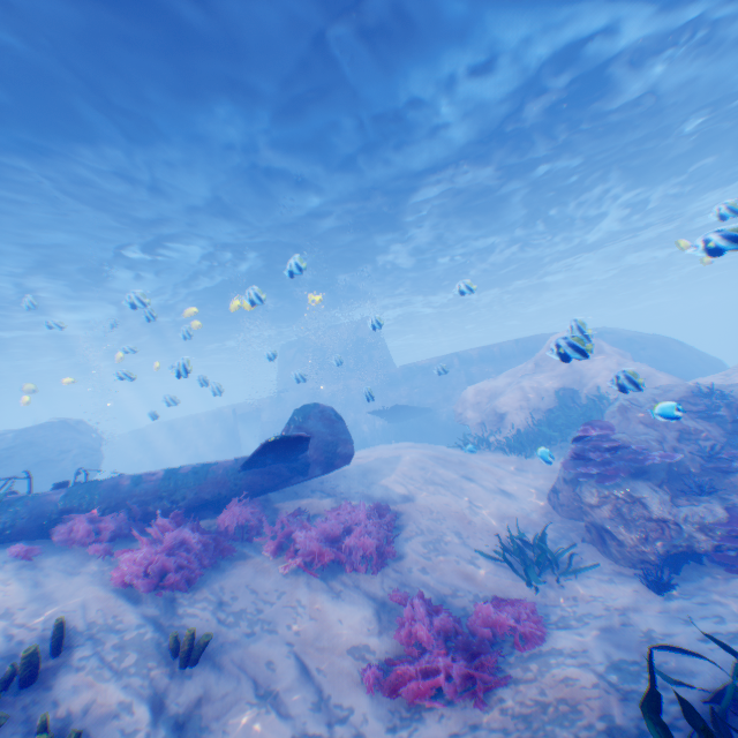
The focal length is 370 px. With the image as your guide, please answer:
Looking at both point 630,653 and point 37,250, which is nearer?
point 630,653

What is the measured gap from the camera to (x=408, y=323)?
43.6 m

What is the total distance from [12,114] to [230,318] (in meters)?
20.7

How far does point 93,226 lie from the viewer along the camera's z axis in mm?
14492

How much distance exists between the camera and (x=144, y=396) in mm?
70188

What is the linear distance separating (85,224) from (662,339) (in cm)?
3008

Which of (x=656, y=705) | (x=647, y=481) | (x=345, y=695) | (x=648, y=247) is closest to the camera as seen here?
(x=656, y=705)

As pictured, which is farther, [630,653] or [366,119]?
[366,119]

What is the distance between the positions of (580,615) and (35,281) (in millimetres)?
24795

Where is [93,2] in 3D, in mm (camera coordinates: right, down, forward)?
(-5406, -7197, 7254)

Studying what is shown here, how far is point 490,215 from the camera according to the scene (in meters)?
19.2

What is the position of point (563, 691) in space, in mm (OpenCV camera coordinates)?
(2351, 3900, 4465)

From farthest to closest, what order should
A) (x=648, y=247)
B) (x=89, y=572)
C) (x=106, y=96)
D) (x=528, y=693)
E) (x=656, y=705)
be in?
(x=648, y=247)
(x=106, y=96)
(x=89, y=572)
(x=528, y=693)
(x=656, y=705)

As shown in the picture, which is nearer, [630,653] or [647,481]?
[630,653]

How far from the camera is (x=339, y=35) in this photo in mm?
8680

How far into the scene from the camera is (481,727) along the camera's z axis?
4262 millimetres

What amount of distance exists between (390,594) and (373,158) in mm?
13384

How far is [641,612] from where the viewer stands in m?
5.86

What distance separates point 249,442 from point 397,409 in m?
20.4

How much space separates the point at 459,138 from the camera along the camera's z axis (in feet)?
42.6

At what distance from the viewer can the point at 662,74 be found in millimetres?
11570

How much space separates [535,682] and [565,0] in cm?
1363

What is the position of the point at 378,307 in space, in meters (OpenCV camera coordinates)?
(0.90, -5.68, 33.97)
